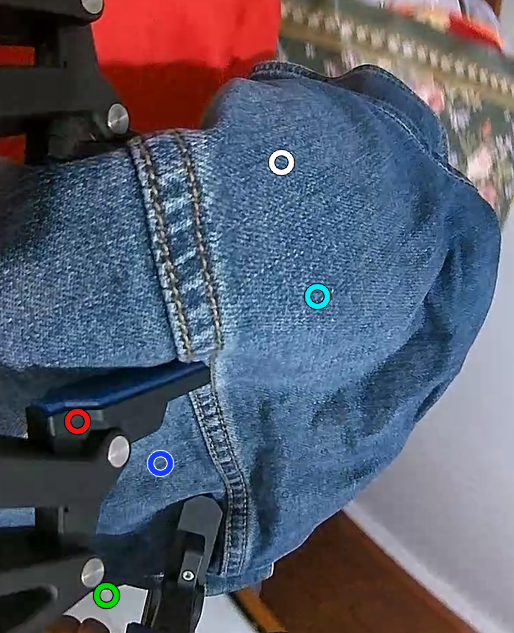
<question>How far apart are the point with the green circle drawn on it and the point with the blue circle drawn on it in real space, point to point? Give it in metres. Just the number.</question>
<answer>1.403</answer>
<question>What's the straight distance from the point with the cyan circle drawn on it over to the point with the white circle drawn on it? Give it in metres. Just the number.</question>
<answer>0.036</answer>
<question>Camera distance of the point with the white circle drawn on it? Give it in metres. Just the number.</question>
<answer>0.097</answer>
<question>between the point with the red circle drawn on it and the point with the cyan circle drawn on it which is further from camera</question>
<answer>point with the cyan circle drawn on it</answer>
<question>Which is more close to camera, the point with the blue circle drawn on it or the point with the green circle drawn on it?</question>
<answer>point with the blue circle drawn on it</answer>
